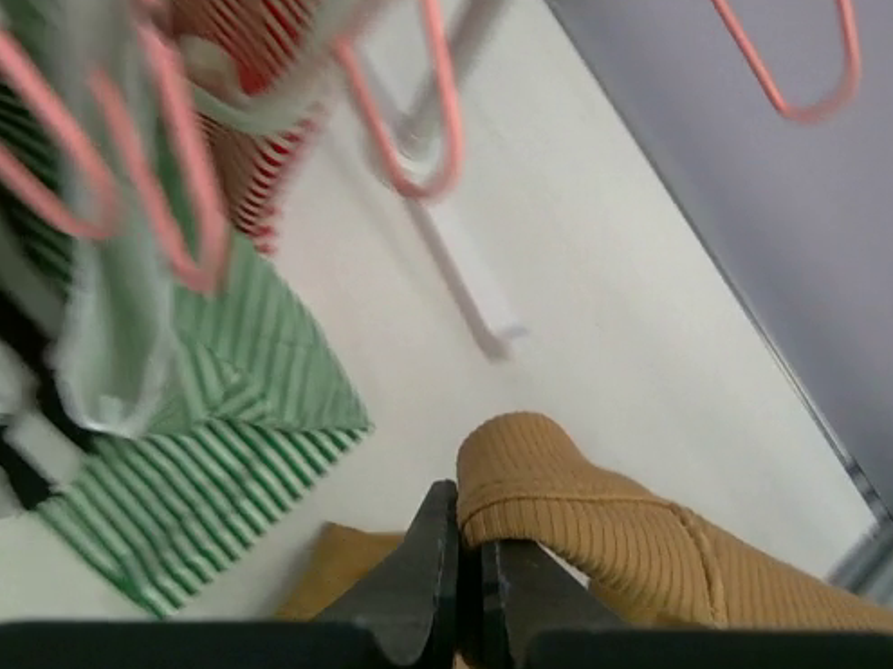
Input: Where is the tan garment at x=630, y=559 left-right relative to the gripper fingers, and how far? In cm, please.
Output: right 2.7
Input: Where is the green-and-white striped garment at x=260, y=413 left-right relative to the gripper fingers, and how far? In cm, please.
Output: left 11.7
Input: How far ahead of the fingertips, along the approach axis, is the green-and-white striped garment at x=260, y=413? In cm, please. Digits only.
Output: 15.6
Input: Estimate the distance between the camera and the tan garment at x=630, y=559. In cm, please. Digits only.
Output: 12.3
